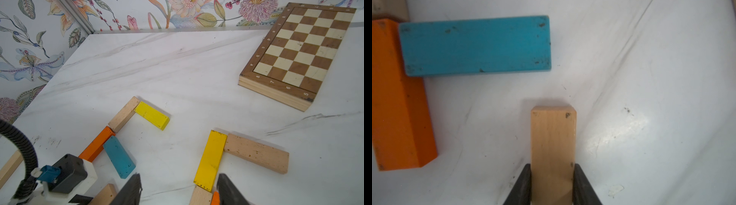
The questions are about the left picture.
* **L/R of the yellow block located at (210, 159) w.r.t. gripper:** Right
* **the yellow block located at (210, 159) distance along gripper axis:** 111 mm
